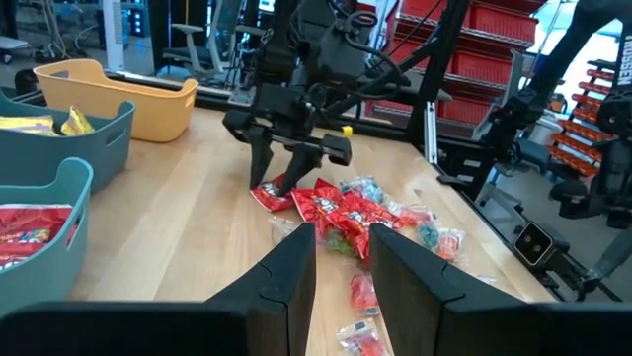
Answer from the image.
Operator: Where along the depth axis is the point at (197, 72), counting from the camera? I need it in mm.
Robot: 3049 mm
Operator: Give the depth of the point at (386, 179) relative to the camera. I need it in mm.
Robot: 568 mm
Operator: So how far away from us is the point at (35, 224) in this picture? I need it in mm.
Robot: 256 mm
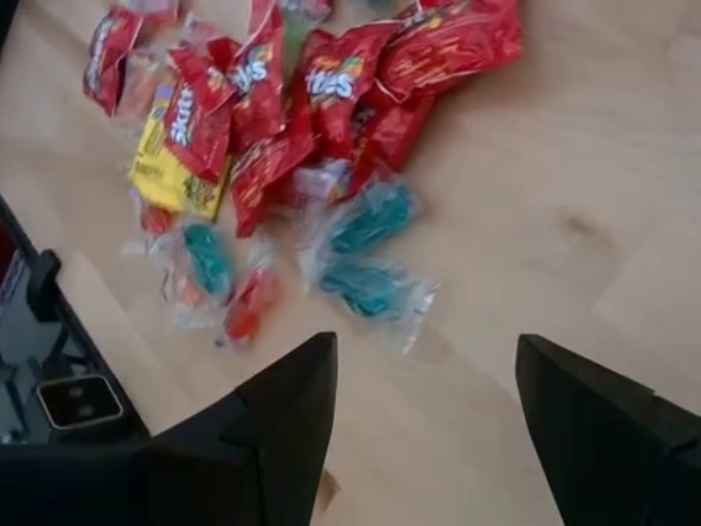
Operator: Where along the depth axis is the point at (270, 190), counting from the camera? I need it in mm.
Robot: 252 mm
Operator: Give the depth of the point at (123, 221) relative to the camera. I need it in mm.
Robot: 369 mm
Operator: So how far away from us is the point at (593, 497) in this picture? I need it in mm.
Robot: 72 mm
